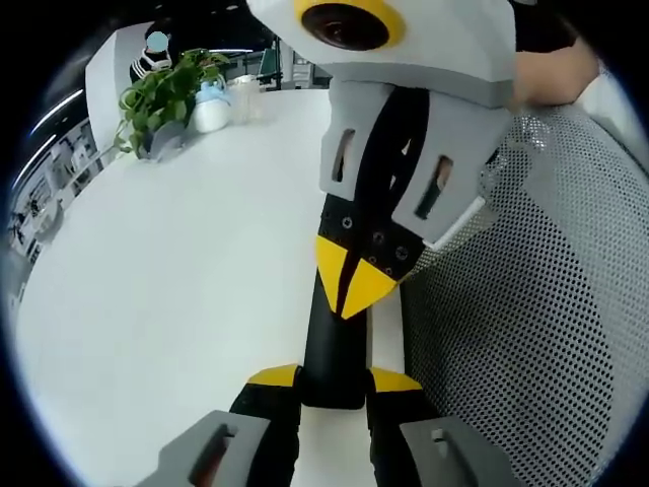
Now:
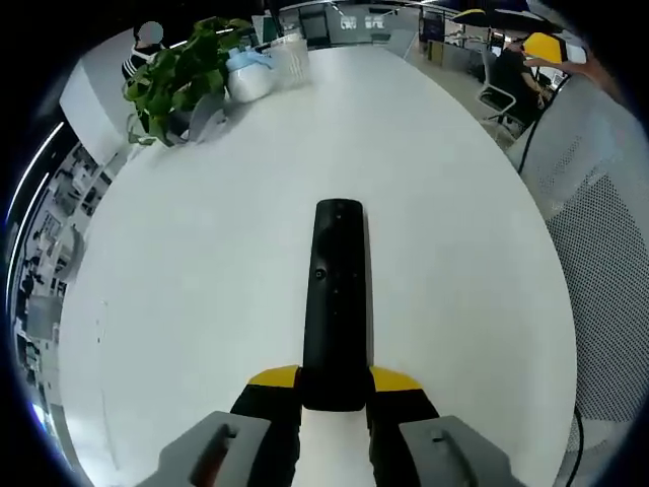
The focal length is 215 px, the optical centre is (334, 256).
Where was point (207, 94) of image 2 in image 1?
[171, 122]
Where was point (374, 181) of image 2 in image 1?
[225, 204]
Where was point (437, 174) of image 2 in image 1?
[280, 199]
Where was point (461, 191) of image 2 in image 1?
[293, 214]
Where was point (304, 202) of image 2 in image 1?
[178, 216]
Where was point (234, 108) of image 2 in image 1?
[191, 136]
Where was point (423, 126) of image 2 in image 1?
[305, 160]
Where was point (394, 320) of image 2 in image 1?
[182, 303]
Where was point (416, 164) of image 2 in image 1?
[267, 192]
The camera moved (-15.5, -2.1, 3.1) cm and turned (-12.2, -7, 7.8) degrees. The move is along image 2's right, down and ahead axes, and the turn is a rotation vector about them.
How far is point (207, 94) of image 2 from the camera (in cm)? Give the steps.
Match in image 1: (171, 122)
Lens distortion: too large to triangulate
Depth by eye ≈ 28.3 cm
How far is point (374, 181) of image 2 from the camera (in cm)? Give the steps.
Match in image 1: (225, 204)
Lens distortion: too large to triangulate
Depth by eye ≈ 20.0 cm
